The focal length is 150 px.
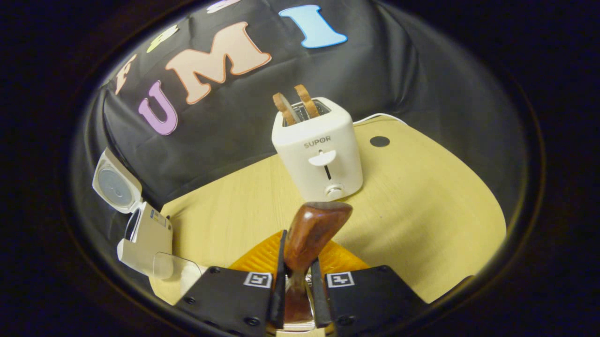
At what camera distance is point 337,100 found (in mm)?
479

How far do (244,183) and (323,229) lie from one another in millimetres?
418

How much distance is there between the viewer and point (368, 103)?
1.566 feet

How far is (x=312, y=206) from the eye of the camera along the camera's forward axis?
0.076m

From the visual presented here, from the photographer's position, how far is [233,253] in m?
0.252

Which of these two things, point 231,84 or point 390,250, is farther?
point 231,84

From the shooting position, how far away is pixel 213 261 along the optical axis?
24.2 cm

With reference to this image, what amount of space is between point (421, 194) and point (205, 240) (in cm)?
50.9

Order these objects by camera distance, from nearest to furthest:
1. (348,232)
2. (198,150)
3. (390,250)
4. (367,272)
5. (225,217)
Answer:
1. (367,272)
2. (390,250)
3. (348,232)
4. (225,217)
5. (198,150)

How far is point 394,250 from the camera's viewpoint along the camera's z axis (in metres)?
0.161

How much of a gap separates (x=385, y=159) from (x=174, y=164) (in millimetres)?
896

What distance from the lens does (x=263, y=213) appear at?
325 millimetres

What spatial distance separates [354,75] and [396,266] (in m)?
0.610

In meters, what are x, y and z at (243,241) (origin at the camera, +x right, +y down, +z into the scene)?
(-0.124, 0.168, 0.275)

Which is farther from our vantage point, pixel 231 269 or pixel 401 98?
pixel 401 98

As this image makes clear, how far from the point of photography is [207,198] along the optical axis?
0.455 meters

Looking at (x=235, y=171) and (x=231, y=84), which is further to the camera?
(x=235, y=171)

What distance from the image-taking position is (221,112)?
0.490 metres

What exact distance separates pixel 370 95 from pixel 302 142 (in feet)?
1.520

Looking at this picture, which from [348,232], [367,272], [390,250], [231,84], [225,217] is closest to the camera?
[367,272]

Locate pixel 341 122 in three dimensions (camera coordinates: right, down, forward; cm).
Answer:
(5.4, -7.6, 18.6)

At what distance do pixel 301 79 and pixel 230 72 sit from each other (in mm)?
268

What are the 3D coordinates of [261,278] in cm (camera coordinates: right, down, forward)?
(-2.2, 6.7, 6.1)
